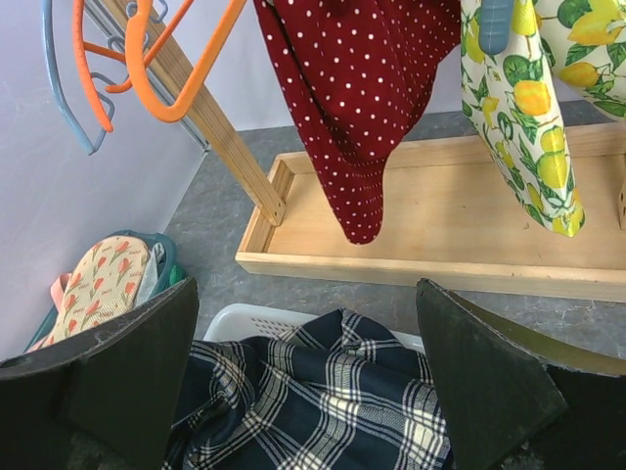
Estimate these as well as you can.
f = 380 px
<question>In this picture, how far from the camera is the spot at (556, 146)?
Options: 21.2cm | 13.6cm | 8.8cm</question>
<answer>21.2cm</answer>
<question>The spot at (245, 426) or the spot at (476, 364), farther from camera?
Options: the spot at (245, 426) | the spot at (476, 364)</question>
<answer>the spot at (245, 426)</answer>
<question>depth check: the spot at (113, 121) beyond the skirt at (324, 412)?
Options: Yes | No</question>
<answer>Yes</answer>
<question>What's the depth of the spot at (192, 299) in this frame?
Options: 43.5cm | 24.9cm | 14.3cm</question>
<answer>14.3cm</answer>
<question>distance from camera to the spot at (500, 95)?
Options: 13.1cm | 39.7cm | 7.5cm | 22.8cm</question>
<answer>22.8cm</answer>
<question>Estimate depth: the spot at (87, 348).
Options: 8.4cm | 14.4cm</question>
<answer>8.4cm</answer>
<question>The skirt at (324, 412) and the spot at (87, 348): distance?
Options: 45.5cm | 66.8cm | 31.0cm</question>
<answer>31.0cm</answer>
